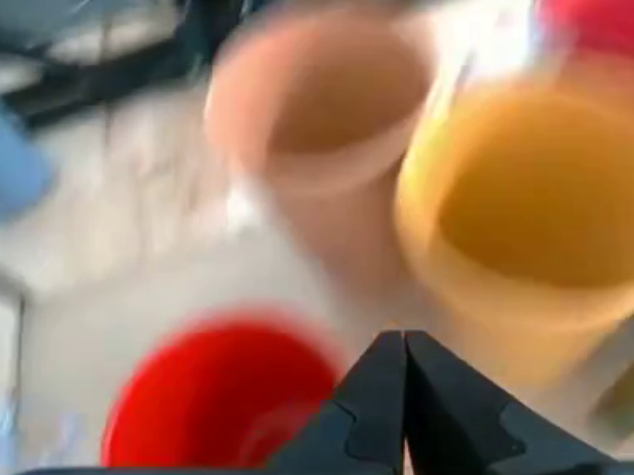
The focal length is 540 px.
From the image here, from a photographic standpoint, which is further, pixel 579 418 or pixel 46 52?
pixel 46 52

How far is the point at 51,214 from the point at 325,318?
40.8 cm

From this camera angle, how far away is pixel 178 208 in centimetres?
54.1

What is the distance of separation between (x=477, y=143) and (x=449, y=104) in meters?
0.018

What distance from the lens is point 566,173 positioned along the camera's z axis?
18.4cm

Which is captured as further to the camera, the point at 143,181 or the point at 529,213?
the point at 143,181

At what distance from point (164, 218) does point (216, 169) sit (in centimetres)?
7.0

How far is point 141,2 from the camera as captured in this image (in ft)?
2.427

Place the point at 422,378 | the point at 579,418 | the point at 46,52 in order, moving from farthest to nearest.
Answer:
the point at 46,52 → the point at 579,418 → the point at 422,378

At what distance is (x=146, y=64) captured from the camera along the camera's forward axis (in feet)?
2.113

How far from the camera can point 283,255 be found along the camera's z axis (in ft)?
1.012

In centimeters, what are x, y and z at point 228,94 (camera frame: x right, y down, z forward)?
(-3.5, -5.6, 21.9)

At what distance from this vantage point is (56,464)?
27.7 cm

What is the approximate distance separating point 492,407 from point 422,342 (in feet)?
0.090

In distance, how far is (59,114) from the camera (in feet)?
2.127

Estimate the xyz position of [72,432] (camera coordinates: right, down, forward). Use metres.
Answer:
(-0.126, 0.101, 0.284)

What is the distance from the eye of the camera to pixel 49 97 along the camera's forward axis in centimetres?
65.7

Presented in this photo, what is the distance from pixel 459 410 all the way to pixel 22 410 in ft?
0.975

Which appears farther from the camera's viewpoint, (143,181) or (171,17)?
(171,17)

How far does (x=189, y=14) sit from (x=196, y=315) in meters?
0.427

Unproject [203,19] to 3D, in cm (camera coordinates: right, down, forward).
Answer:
(-12.1, -23.5, 60.2)

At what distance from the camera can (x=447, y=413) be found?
0.069 metres

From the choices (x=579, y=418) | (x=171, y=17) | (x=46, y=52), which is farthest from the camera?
(x=171, y=17)
